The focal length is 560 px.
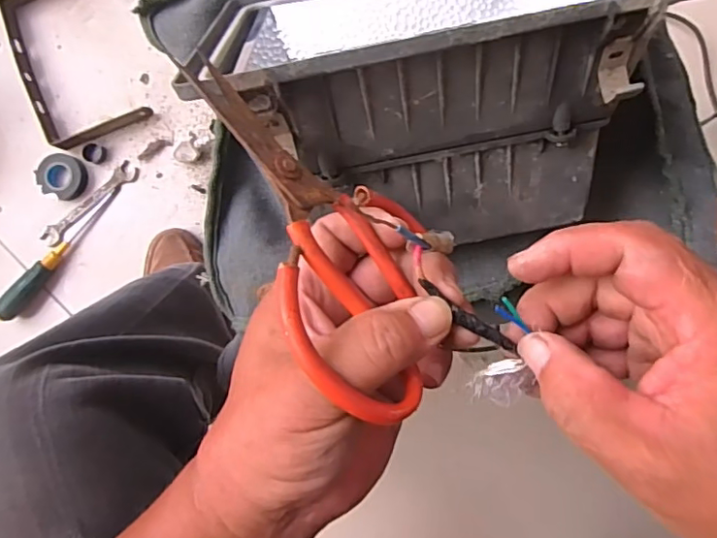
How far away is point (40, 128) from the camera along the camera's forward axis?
2.516 ft

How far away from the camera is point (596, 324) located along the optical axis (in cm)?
22.7

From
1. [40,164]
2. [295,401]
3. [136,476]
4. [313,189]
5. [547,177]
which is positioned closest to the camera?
[295,401]

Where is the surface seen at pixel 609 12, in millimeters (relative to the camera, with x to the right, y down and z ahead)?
(116, -119, 254)

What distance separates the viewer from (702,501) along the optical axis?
0.17 meters

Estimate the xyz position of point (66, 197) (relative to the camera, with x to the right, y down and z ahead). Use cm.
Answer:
(-38.4, -9.5, 76.4)

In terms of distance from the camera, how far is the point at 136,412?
0.32 m

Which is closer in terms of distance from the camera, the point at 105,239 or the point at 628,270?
the point at 628,270

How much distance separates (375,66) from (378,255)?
0.10 metres

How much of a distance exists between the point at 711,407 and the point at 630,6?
0.600ft

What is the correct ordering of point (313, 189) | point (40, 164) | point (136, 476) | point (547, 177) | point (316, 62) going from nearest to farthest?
point (313, 189)
point (316, 62)
point (136, 476)
point (547, 177)
point (40, 164)

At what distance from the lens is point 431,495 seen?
2.391 ft

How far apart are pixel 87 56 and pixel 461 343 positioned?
0.74 metres

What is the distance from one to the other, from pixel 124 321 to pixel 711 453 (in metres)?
0.43

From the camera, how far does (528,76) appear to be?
11.59 inches

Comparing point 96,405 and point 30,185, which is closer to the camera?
point 96,405

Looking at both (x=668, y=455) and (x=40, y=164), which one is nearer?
(x=668, y=455)

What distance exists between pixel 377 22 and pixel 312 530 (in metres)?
0.34

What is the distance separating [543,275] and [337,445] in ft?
0.32

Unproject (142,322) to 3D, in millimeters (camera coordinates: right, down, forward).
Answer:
(-185, 46, 498)

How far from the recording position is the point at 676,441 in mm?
175

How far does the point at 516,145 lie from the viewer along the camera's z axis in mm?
341

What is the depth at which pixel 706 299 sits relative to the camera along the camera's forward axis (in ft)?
0.58
